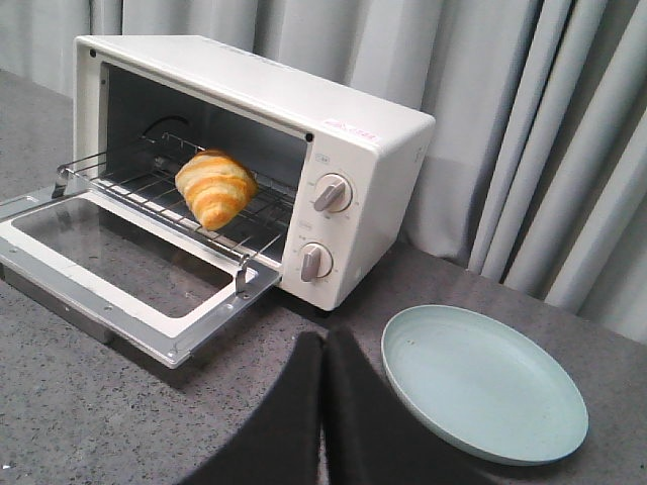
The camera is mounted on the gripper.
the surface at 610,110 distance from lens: 23.1in
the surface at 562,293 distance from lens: 26.9in
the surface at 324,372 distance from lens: 3.6in
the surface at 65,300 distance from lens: 16.7in
